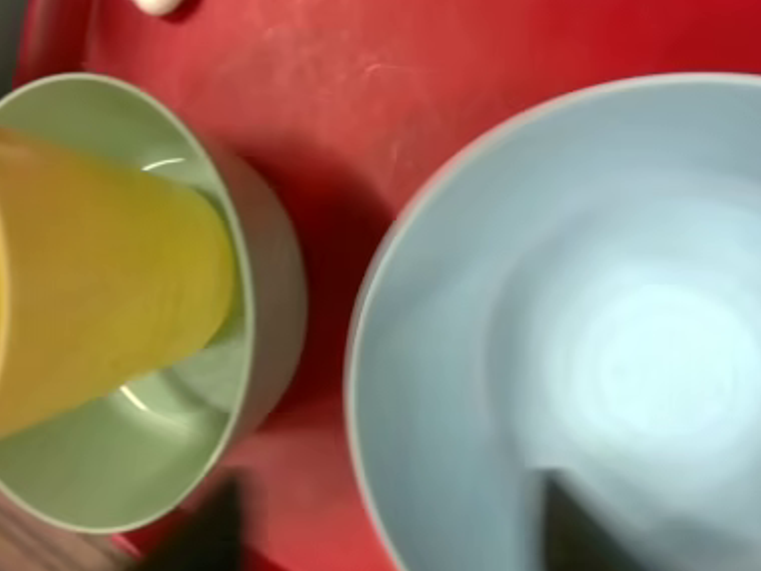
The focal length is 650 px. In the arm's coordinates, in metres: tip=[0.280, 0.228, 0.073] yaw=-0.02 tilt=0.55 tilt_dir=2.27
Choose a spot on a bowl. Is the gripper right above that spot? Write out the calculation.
Bowl: at (697, 303)
Spot straight below the gripper: (502, 390)
Gap right in the image ≈ 0.045 m
Gap up in the image ≈ 0.023 m
Image right, in the arm's axes = (cos(yaw), sin(yaw)) = (cos(-0.02), sin(-0.02)) = (1.000, -0.020)
Image up, in the arm's axes = (-sin(yaw), cos(yaw)) = (0.020, 1.000)
Move = gap right × image right + gap up × image up = 0.045 × (1.000, -0.020) + 0.023 × (0.020, 1.000) = (0.045, 0.022) m
Target = tip + move = (0.280, 0.228) + (0.045, 0.022) = (0.325, 0.250) m
Length of the move = √(0.045² + 0.022²) = 0.050 m
Lined up (within 0.02 m)? 0.050 ≥ 0.02, so no
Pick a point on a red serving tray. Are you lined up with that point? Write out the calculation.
Red serving tray: at (341, 61)
Spot straight below the gripper: (502, 390)
Gap right in the image ≈ -0.049 m
Gap up in the image ≈ 0.089 m
Image right, in the arm's axes = (cos(yaw), sin(yaw)) = (cos(-0.02), sin(-0.02)) = (1.000, -0.020)
Image up, in the arm's axes = (-sin(yaw), cos(yaw)) = (0.020, 1.000)
Move = gap right × image right + gap up × image up = -0.049 × (1.000, -0.020) + 0.089 × (0.020, 1.000) = (-0.047, 0.090) m
Target = tip + move = (0.280, 0.228) + (-0.047, 0.090) = (0.233, 0.318) m
Length of the move = √((-0.047)² + 0.090²) = 0.102 m
Lined up (within 0.02 m)? 0.102 ≥ 0.02, so no
